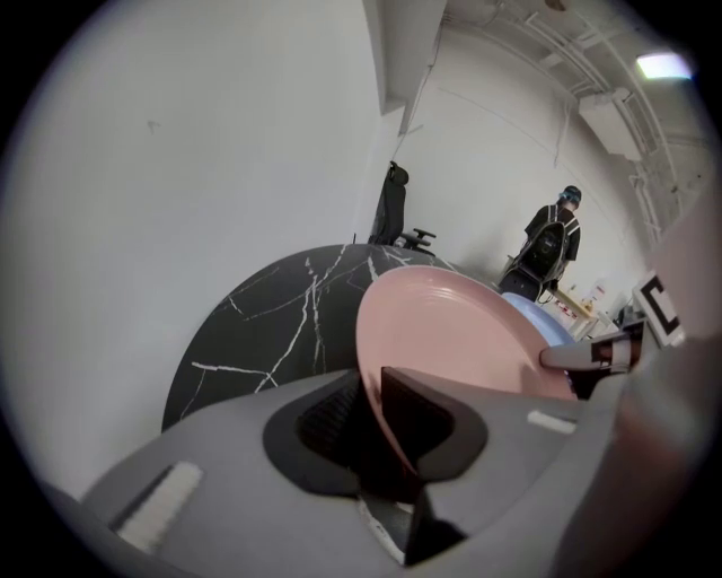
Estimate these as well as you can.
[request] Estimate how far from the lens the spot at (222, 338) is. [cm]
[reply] Maybe 13.6 centimeters.
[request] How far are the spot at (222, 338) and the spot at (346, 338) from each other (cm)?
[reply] They're about 13.1 centimeters apart.
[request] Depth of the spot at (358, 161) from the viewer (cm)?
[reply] 65.7 centimeters from the camera.
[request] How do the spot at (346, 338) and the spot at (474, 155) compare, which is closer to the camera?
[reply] The spot at (346, 338) is the nearer one.
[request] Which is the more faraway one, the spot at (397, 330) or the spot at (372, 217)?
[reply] The spot at (372, 217) is farther.
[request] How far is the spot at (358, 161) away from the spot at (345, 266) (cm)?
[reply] About 61.5 centimeters, straight-line.
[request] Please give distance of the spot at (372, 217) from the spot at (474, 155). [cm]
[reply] roughly 126.9 centimeters
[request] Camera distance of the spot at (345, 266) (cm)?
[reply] Approximately 32.4 centimeters.
